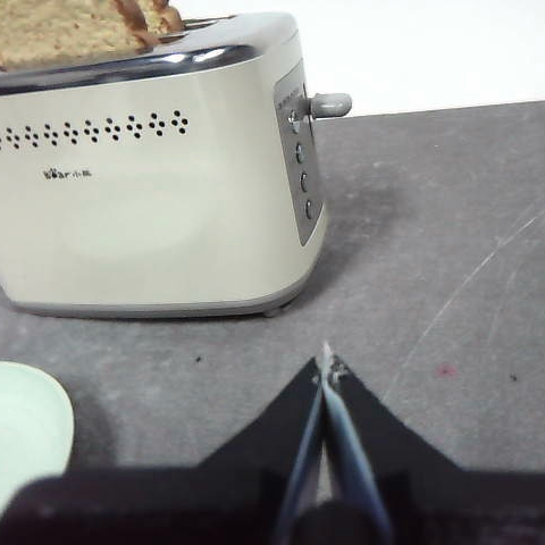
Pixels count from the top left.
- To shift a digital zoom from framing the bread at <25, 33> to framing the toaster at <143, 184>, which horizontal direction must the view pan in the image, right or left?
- Right.
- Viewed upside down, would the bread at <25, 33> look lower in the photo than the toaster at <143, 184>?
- Yes.
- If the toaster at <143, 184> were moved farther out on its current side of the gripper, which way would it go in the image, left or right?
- Left.
